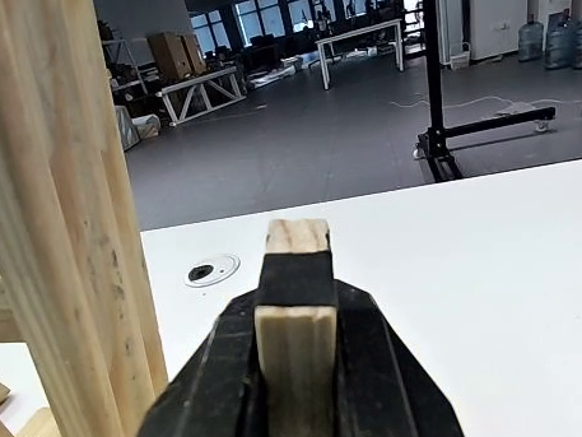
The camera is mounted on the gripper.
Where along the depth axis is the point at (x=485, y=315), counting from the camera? 24.6 centimetres
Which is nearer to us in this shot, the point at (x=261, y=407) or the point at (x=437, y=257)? the point at (x=261, y=407)
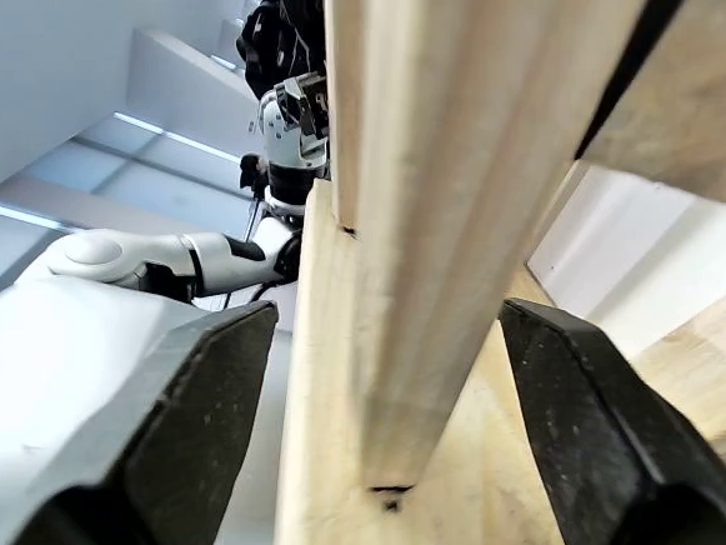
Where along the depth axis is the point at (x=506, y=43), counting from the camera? 4.3 centimetres
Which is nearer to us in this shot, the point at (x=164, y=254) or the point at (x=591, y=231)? the point at (x=591, y=231)
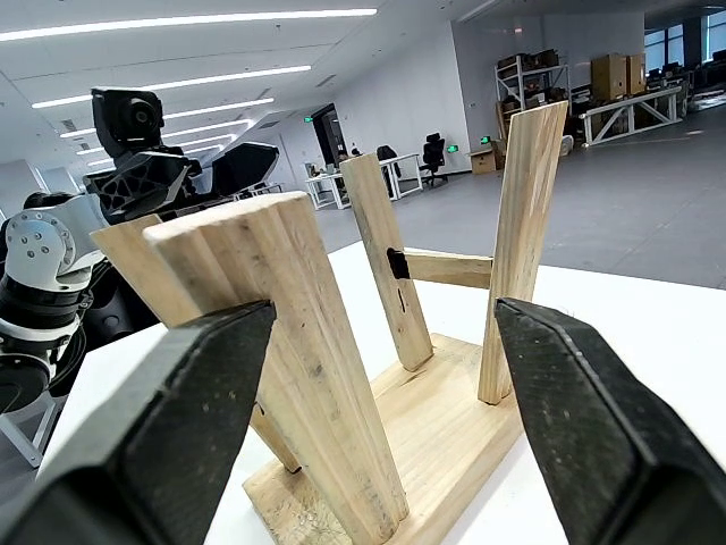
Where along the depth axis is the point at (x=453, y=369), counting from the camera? 32.3 centimetres
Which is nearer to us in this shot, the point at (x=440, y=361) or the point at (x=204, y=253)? the point at (x=204, y=253)
